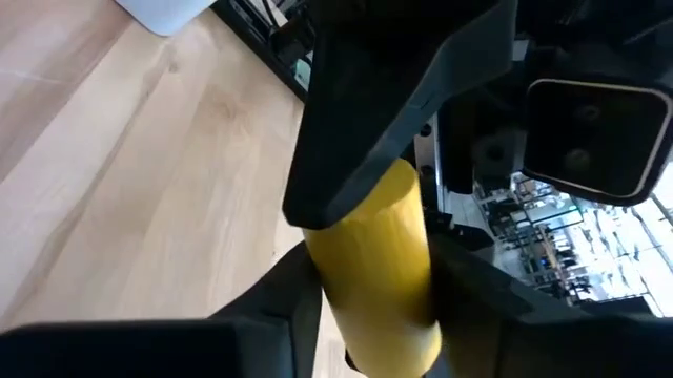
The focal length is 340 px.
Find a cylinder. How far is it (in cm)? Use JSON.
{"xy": [370, 253], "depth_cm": 7.8}
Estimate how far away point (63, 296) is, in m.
0.220
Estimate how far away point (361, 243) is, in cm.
7.7
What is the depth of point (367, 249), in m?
0.077
